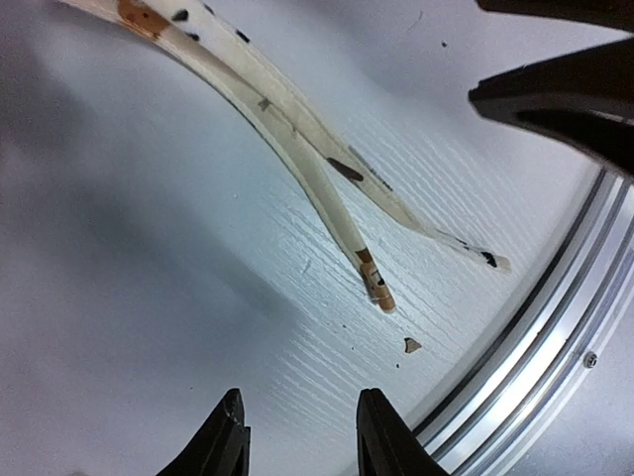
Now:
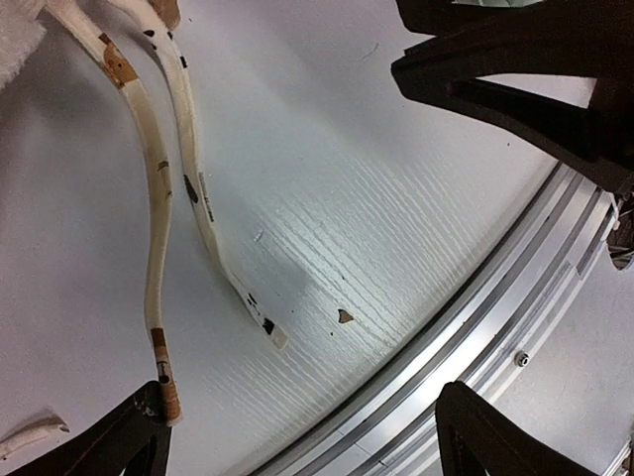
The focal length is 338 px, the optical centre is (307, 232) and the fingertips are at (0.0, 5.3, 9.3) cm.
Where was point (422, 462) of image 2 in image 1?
[498, 471]
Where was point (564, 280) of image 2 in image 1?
[629, 268]
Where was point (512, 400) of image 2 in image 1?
[579, 401]
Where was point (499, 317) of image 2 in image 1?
[571, 320]
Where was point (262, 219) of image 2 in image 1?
[308, 245]
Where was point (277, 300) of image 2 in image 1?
[335, 338]
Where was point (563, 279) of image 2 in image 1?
[628, 267]
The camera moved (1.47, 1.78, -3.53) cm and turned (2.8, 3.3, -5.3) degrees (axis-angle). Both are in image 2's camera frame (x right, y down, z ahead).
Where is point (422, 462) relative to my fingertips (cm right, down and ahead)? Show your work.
Same point in image 1: (498, 471)
Lens distortion: too large to triangulate
Depth: about 19.2 cm
Right of the camera: about 8.2 cm
Down from the camera: about 16.4 cm
From the fingertips = (right, down, depth) - fingertips = (8.2, 16.4, 19.2) - (0.0, 5.3, 9.3) = (8.2, 11.1, 9.9) cm
Is that point where the fingertips would close? no
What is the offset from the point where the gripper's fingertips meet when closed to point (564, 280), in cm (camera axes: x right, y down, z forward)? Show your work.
Same point in image 1: (629, 268)
Lens distortion: too large to triangulate
Depth: about 20.8 cm
Right of the camera: about 20.0 cm
Down from the camera: about 3.7 cm
From the fingertips = (right, down, depth) - fingertips = (20.0, 3.7, 20.8) - (0.0, 5.3, 9.3) = (20.0, -1.6, 11.5) cm
Is that point where the fingertips would close? no
